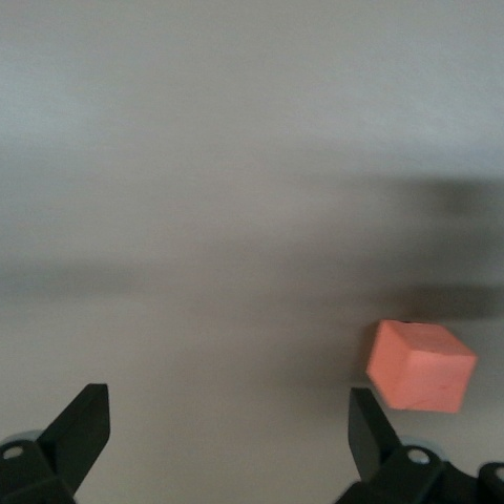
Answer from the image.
Question: Given the gripper's current pointing direction, how far ahead of the fingertips is the orange block? [cm]
Answer: 16.9 cm

Question: Where does the orange block sit, left or right, with respect to the gripper?
Answer: Right

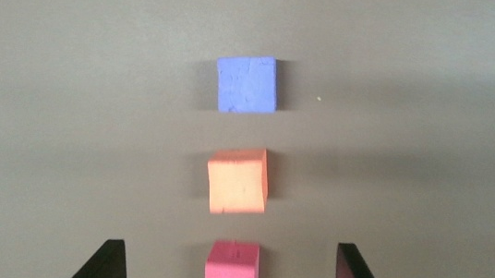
Question: Given the gripper's current pointing direction, how far ahead of the fingertips is the orange block? [cm]
Answer: 23.6 cm

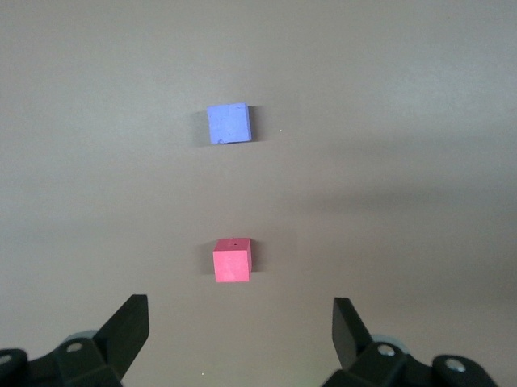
Question: Given the gripper's current pointing direction, how far ahead of the fingertips is the purple-blue cube at <229, 120>? [cm]
Answer: 34.2 cm

